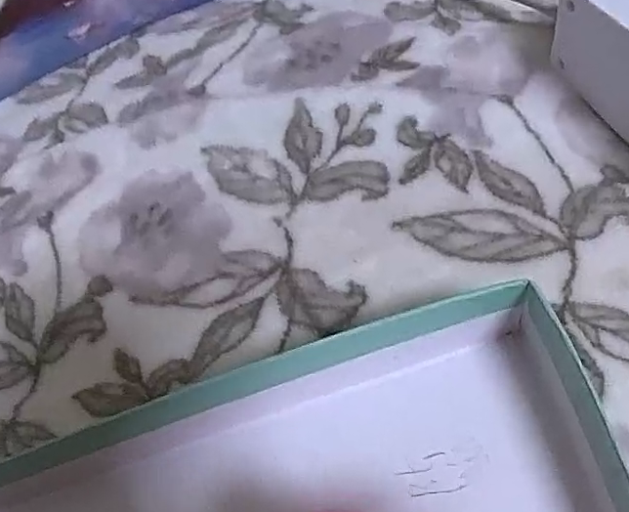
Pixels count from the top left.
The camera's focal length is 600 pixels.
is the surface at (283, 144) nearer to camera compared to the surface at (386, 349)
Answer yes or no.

no

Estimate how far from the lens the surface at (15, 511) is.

around 194 millimetres

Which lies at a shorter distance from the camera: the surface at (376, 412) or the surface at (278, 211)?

the surface at (376, 412)

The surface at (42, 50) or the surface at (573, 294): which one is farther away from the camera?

the surface at (42, 50)

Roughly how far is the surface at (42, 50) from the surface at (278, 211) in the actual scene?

around 221 millimetres

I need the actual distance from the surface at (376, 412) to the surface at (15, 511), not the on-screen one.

around 143 millimetres

